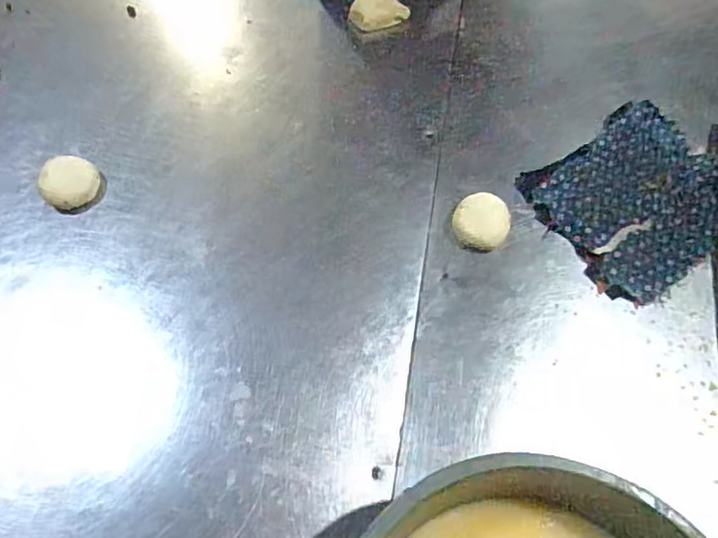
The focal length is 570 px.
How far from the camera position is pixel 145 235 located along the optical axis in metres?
0.653

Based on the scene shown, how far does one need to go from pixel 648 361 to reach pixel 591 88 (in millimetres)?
390

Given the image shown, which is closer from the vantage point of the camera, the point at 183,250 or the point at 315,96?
the point at 183,250

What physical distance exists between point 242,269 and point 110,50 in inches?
16.76

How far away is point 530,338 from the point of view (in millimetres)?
612

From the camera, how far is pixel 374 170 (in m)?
0.718

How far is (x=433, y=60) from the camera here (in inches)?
31.51

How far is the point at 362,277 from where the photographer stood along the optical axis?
25.39 inches

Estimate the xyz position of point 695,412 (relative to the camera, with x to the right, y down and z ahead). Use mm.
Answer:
(340, 146, 585)

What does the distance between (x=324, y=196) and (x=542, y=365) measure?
314mm

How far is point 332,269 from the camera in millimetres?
648

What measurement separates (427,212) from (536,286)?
0.500 feet

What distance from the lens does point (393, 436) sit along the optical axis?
0.565 metres

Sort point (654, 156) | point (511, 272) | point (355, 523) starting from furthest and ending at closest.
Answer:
point (654, 156) → point (511, 272) → point (355, 523)

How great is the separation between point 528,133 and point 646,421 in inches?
14.70

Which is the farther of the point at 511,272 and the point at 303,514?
the point at 511,272

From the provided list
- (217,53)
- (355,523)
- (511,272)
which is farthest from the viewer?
(217,53)

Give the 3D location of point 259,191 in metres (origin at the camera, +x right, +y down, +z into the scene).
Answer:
(-0.120, -0.094, 0.689)

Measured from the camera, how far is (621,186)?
27.43 inches

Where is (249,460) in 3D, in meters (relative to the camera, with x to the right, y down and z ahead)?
(-0.105, 0.183, 0.551)

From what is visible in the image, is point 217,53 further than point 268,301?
Yes

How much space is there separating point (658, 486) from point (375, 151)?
1.573ft

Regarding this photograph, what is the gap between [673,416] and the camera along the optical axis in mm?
584
